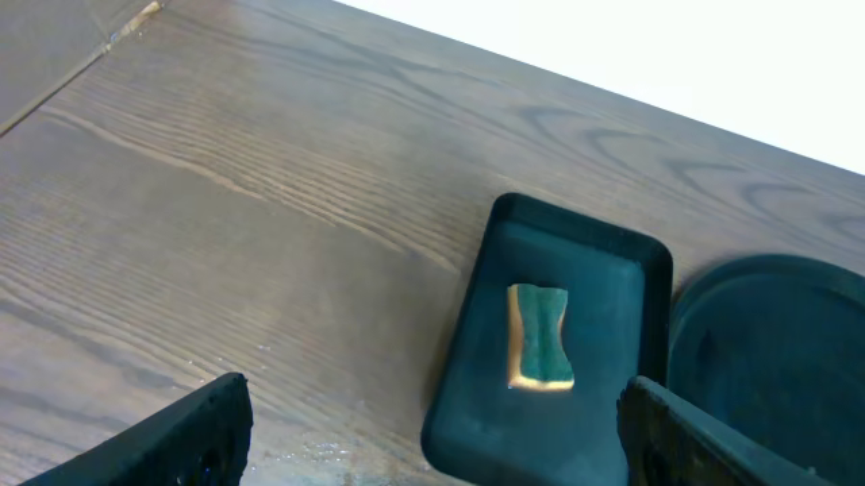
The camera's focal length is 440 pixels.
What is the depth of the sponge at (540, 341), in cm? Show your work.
Physical span ≈ 9.2 cm
Opposite edges: (539, 287), (541, 390)
Apparent span = √((541 − 539)² + (390 − 287)²) = 103 px
Distance from the camera = focal length × physical span ÷ apparent span = 440 × 9.2 ÷ 103 = 39.3 cm
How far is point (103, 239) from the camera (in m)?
0.422
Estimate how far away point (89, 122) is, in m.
0.490
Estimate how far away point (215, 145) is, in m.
0.492
